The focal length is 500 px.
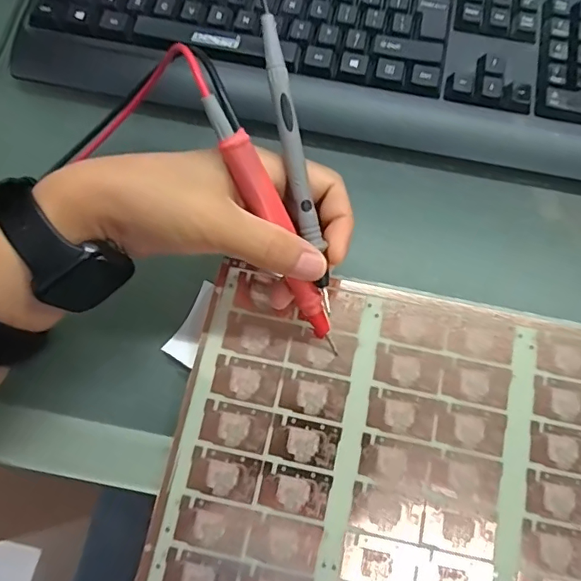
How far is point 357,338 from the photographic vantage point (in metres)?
0.276

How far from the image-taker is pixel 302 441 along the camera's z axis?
0.859 feet

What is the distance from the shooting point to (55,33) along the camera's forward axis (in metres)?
0.336

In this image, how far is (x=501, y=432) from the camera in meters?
0.259

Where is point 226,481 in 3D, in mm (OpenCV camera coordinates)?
(-32, 97, 257)

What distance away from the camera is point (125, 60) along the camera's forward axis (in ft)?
1.112

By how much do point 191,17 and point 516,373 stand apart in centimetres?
30.9

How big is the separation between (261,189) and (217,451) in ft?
0.444

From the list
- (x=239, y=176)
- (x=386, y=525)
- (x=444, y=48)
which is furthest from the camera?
(x=444, y=48)

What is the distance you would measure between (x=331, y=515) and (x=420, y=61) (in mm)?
282

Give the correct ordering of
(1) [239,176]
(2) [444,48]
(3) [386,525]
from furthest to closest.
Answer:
(2) [444,48] > (3) [386,525] > (1) [239,176]

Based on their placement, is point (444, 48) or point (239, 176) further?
point (444, 48)

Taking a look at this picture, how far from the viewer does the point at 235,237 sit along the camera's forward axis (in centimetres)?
22.0

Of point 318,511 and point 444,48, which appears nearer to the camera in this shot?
point 318,511

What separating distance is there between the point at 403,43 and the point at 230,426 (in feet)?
0.884

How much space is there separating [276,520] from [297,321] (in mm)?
101

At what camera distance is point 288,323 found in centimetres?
27.7

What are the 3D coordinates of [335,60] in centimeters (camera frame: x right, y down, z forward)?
(3.1, -15.4, 32.7)

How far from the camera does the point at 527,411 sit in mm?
261

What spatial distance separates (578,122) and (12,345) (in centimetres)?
35.5

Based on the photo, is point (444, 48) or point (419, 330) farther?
point (444, 48)

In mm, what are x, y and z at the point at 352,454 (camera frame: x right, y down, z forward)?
(32, 84, 259)

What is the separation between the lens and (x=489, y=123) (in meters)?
0.323
